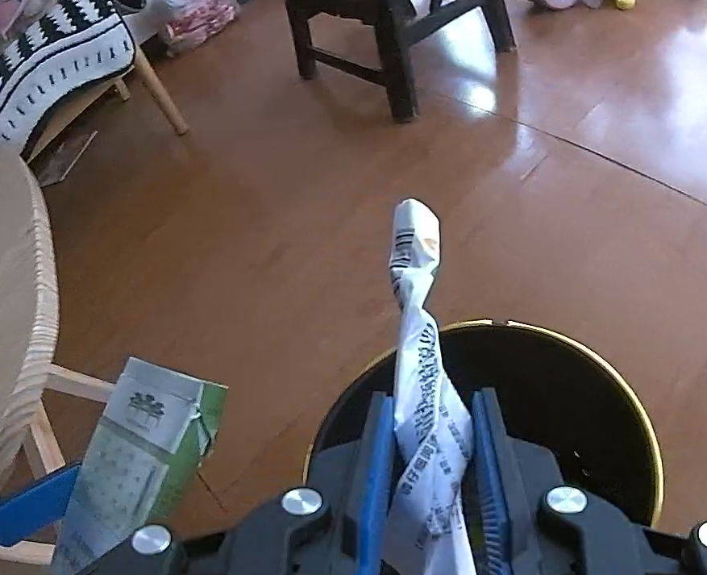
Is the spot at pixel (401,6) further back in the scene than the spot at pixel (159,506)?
Yep.
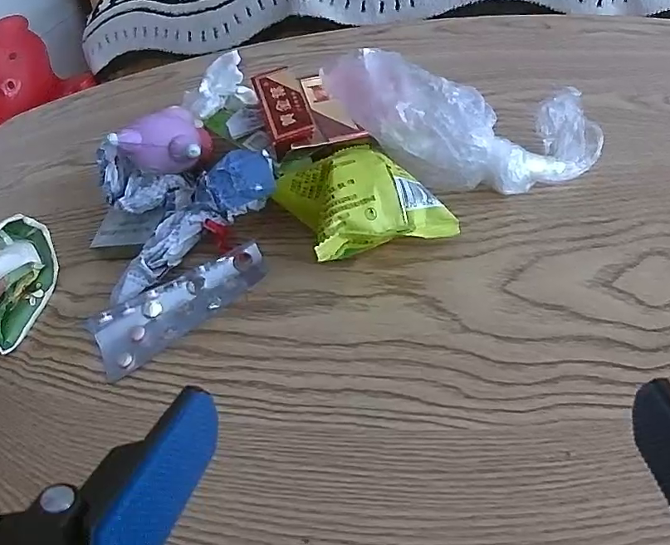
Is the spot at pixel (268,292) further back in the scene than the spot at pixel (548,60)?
Nope.
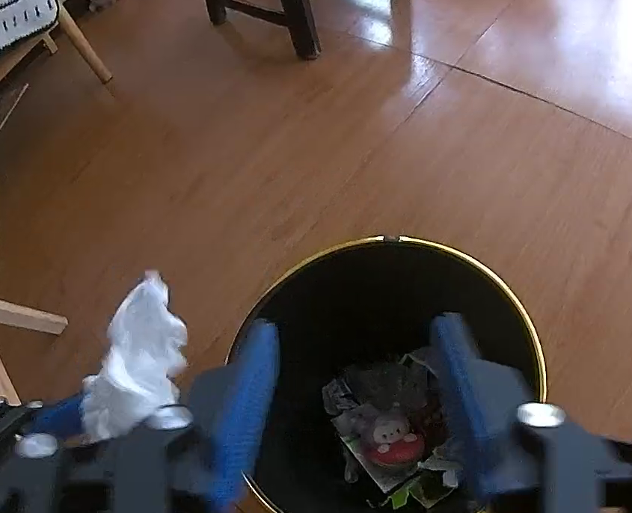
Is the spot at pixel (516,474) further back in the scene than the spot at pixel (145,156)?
Nope.
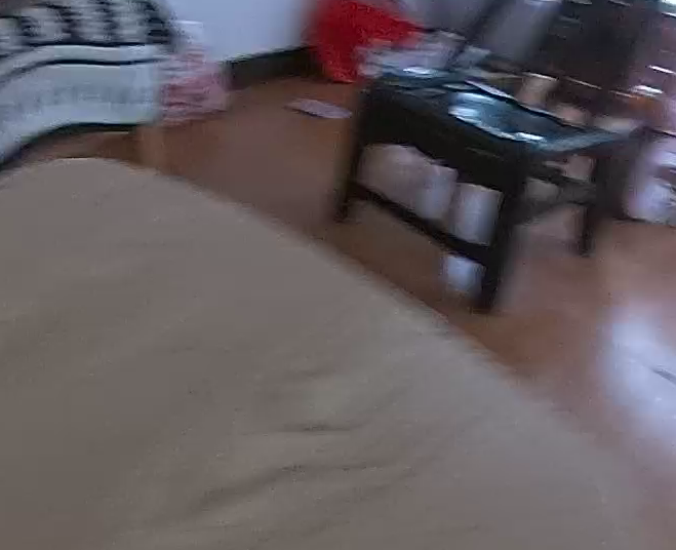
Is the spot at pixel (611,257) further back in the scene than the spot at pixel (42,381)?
Yep.
